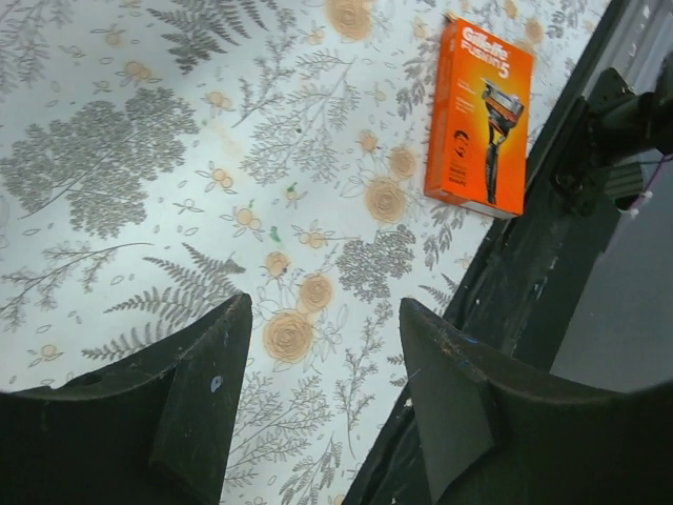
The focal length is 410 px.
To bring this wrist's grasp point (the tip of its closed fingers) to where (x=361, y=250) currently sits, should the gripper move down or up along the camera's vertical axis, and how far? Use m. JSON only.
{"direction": "up", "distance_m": 0.023}

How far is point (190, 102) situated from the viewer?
31.0cm

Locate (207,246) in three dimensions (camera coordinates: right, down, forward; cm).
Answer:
(-8.9, -0.7, 30.4)

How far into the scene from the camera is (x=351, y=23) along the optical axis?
1.227 feet

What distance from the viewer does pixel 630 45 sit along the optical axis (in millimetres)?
547

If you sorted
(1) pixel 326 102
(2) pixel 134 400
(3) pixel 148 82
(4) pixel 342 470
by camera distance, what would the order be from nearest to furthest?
(2) pixel 134 400, (3) pixel 148 82, (4) pixel 342 470, (1) pixel 326 102

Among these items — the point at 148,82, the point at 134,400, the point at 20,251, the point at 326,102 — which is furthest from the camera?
the point at 326,102

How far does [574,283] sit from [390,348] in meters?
0.248

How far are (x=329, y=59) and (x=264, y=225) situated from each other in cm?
16.2

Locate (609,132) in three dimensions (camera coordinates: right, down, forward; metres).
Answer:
(0.322, -0.142, 0.466)

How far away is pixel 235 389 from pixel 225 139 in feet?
0.776

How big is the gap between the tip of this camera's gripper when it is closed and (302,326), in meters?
0.183

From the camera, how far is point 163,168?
0.297 m

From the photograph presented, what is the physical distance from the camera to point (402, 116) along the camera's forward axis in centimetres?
38.6

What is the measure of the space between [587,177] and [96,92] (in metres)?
0.497

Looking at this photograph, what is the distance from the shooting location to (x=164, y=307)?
0.947 feet

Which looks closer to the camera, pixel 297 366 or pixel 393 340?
pixel 297 366

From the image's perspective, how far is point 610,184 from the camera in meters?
0.494

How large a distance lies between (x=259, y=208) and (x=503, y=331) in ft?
0.882

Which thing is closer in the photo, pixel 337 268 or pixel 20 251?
pixel 20 251

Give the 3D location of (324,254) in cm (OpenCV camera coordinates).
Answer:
(-0.3, -0.2, 34.0)

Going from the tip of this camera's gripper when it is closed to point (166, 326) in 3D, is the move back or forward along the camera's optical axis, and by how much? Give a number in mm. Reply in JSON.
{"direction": "forward", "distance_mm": 138}

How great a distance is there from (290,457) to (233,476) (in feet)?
0.143

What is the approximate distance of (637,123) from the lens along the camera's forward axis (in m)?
0.437

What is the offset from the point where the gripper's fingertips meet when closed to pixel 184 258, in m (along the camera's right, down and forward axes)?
(-0.102, -0.017, 0.148)

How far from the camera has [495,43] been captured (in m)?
0.411
